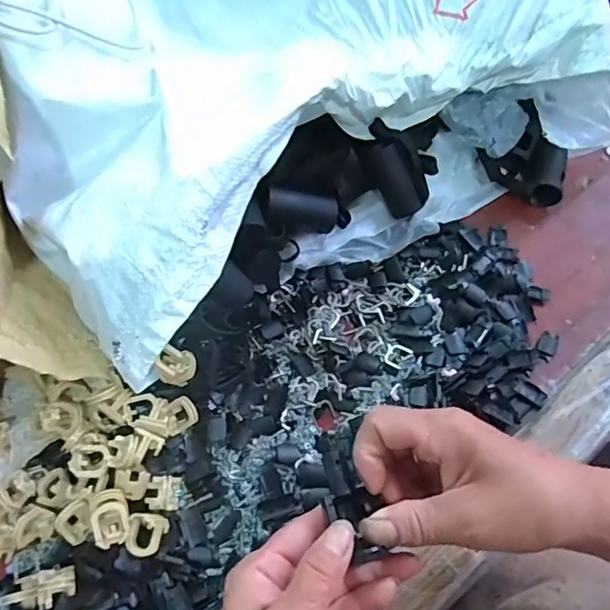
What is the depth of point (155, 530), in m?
0.331
